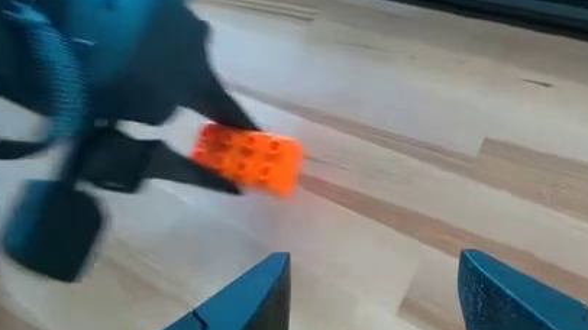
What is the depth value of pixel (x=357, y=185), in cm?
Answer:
Along the camera's viewing axis, pixel (x=357, y=185) is 29.0 centimeters out.
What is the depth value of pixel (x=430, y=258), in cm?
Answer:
Along the camera's viewing axis, pixel (x=430, y=258) is 25.7 centimeters out.
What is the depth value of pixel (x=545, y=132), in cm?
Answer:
Along the camera's viewing axis, pixel (x=545, y=132) is 25.0 centimeters out.
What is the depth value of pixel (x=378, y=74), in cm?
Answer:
Along the camera's viewing axis, pixel (x=378, y=74) is 30.7 centimeters out.
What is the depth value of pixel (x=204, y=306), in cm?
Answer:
Along the camera's viewing axis, pixel (x=204, y=306) is 7.7 centimeters out.
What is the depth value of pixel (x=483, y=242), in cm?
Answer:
Along the camera's viewing axis, pixel (x=483, y=242) is 24.7 centimeters out.
